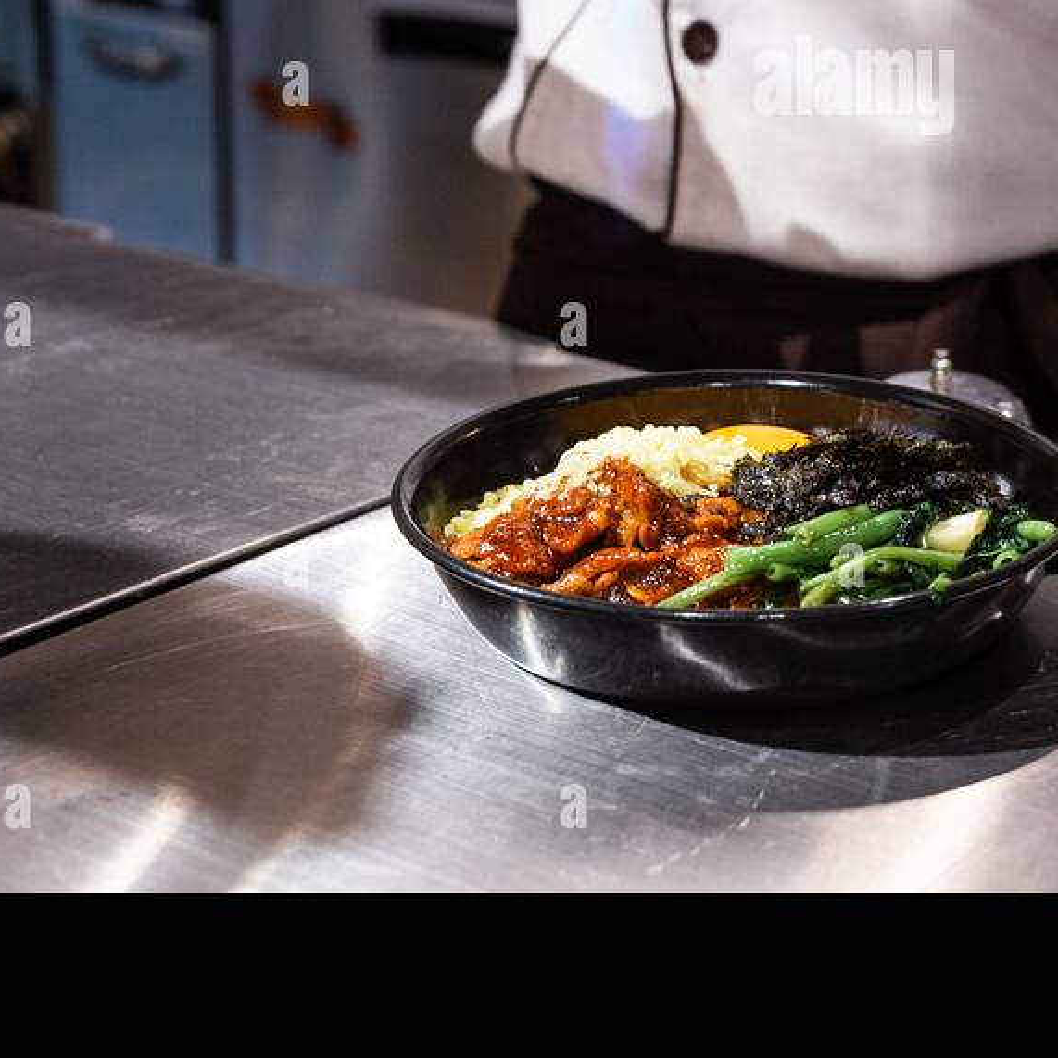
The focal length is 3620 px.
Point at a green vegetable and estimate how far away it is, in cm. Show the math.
Position in the image: (792, 553)
Endpoints: (654, 606), (901, 512)
Apparent span = sqrt((901 - 654)**2 + (606 - 512)**2) = 264 px
Real span ~ 8.5 cm
Depth = focal length * real span / apparent span = 3620 * 8.5 / 264 = 116.6 cm
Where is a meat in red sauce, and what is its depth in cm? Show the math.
Position in the image: (612, 538)
Endpoints: (453, 543), (758, 527)
Apparent span = sqrt((758 - 453)**2 + (543 - 527)**2) = 305 px
Real span ~ 10.0 cm
Depth = focal length * real span / apparent span = 3620 * 10.0 / 305 = 118.7 cm
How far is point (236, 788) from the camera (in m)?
1.11
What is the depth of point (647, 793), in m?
1.10
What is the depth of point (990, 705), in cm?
116.6
